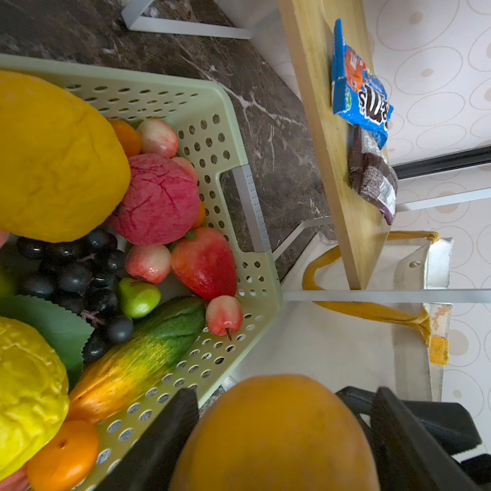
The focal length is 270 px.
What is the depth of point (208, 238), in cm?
25.8
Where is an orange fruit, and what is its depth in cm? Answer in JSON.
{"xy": [60, 466], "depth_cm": 14.6}
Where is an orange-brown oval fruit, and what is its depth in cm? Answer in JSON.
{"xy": [278, 435], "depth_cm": 6.4}
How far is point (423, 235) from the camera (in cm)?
35.6
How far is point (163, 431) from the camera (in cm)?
7.2
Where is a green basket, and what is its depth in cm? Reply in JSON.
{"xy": [131, 96], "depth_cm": 19.0}
